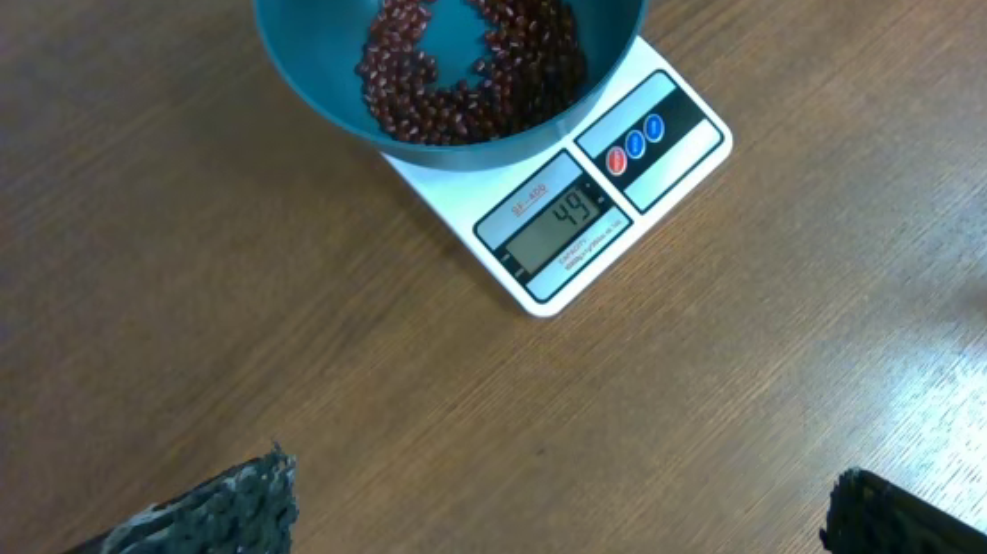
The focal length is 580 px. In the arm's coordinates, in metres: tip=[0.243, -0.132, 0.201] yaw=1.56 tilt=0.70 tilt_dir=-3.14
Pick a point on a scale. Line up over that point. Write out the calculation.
Scale: pixel (547, 216)
Spot straight below the gripper: (571, 454)
Error right in the picture ≈ -0.014 m
Error up in the picture ≈ 0.124 m
Picture right, in the arm's axes = (cos(yaw), sin(yaw)) = (cos(1.56), sin(1.56)) = (0.011, 1.000)
Picture up, in the arm's axes = (-sin(yaw), cos(yaw)) = (-1.000, 0.011)
Move = error right × picture right + error up × picture up = -0.014 × (0.011, 1.000) + 0.124 × (-1.000, 0.011) = (-0.124, -0.013) m
Target = tip + move = (0.243, -0.132) + (-0.124, -0.013) = (0.119, -0.145) m
Length of the move = √((-0.124)² + (-0.013)²) = 0.125 m
Lined up to begin with (within 0.02 m)? 0.125 ≥ 0.02, so no
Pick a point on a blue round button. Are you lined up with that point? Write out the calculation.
Blue round button: pixel (654, 123)
Spot straight below the gripper: (571, 454)
Error right in the picture ≈ 0.045 m
Error up in the picture ≈ 0.179 m
Picture right, in the arm's axes = (cos(yaw), sin(yaw)) = (cos(1.56), sin(1.56)) = (0.011, 1.000)
Picture up, in the arm's axes = (-sin(yaw), cos(yaw)) = (-1.000, 0.011)
Move = error right × picture right + error up × picture up = 0.045 × (0.011, 1.000) + 0.179 × (-1.000, 0.011) = (-0.179, 0.047) m
Target = tip + move = (0.243, -0.132) + (-0.179, 0.047) = (0.064, -0.085) m
Length of the move = √((-0.179)² + 0.047²) = 0.185 m
Lined up (within 0.02 m)? 0.185 ≥ 0.02, so no
